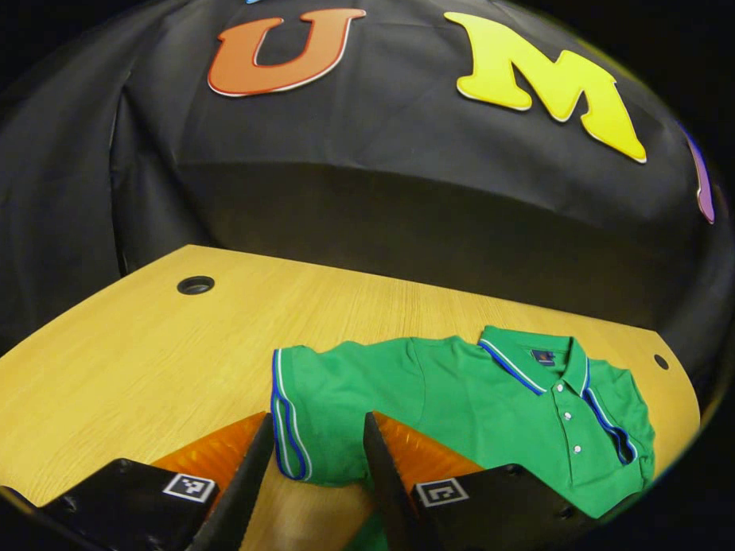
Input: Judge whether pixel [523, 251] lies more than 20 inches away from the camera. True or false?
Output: False.
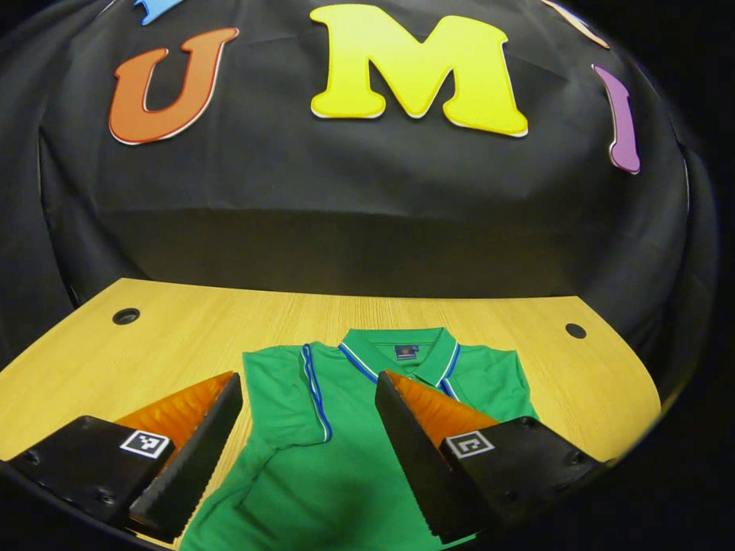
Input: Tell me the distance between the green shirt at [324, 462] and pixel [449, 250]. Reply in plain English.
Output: Best guess: 14.7 inches.
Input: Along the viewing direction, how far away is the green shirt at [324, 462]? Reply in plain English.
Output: Depth: 6.7 inches.
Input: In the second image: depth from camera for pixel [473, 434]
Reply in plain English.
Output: Pixel [473, 434] sits about 2.7 inches away.
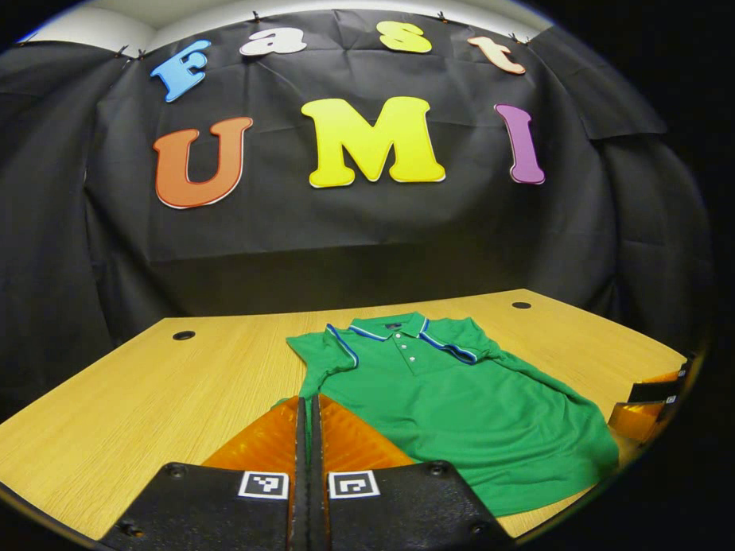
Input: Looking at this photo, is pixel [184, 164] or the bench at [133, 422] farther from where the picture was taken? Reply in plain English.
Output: Pixel [184, 164] lies farther out.
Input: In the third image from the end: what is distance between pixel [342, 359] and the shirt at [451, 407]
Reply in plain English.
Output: They're about 4.3 inches apart.
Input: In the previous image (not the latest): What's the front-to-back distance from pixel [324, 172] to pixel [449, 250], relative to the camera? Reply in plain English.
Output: Pixel [449, 250] is 3.4 inches farther back.
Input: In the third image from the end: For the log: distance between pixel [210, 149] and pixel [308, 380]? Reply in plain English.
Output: About 16.4 inches apart.
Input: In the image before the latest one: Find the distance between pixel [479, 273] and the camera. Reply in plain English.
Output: It's 17.3 inches away.
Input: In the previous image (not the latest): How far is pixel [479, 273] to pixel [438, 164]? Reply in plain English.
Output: Around 9.3 inches, point to point.
